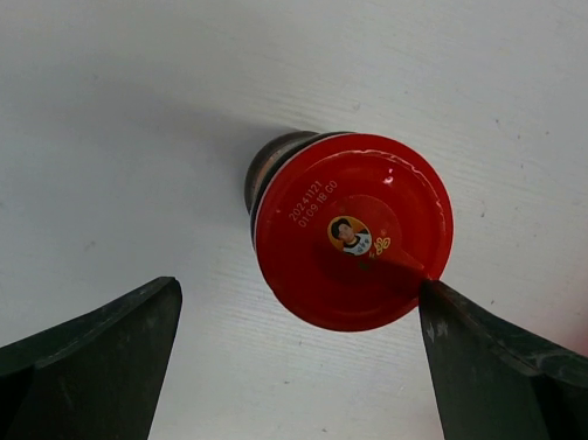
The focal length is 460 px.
the red-lidded jar near (352, 230) camera depth (m) = 0.152
depth reading for the point at (533, 28) (m) = 0.278
